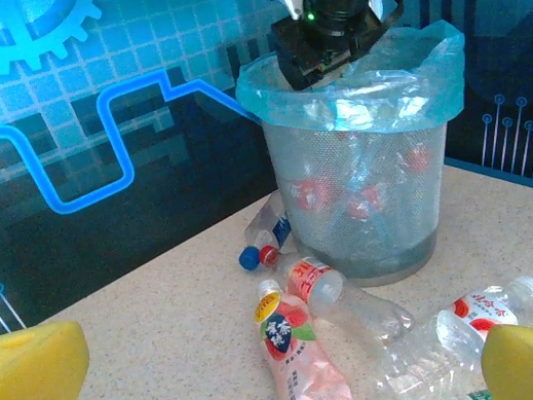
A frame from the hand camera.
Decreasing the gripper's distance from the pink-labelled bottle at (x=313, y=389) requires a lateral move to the right.
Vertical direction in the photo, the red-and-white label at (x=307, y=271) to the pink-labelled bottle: down.
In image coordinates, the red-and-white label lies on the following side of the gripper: right.
